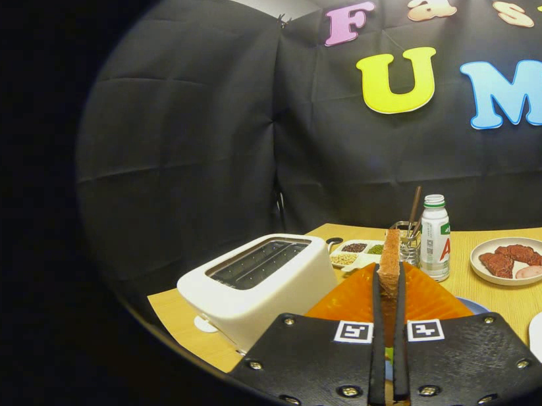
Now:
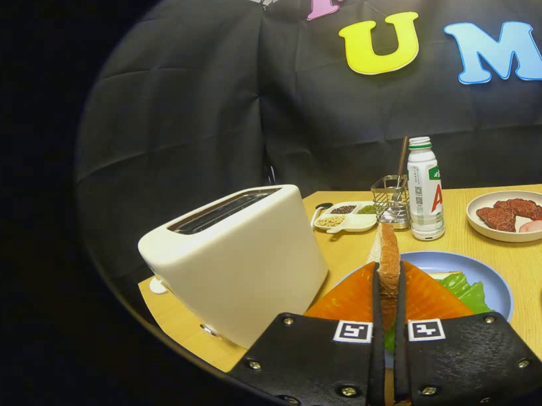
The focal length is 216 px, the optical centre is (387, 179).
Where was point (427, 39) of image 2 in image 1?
[443, 78]
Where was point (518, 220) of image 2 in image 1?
[516, 265]
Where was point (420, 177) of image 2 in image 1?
[432, 232]
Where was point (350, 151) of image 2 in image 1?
[362, 188]
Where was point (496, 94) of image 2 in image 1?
[506, 139]
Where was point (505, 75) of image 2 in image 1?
[516, 120]
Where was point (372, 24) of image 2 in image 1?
[390, 58]
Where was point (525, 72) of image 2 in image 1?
[535, 117]
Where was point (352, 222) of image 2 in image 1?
[363, 262]
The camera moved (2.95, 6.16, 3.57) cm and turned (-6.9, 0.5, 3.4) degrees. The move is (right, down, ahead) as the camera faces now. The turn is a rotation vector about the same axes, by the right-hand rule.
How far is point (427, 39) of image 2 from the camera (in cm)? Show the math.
Match in image 1: (443, 78)
Lens distortion: too large to triangulate
Estimated depth ≈ 58.2 cm
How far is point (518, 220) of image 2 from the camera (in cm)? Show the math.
Match in image 1: (516, 265)
Lens distortion: too large to triangulate
Estimated depth ≈ 37.9 cm
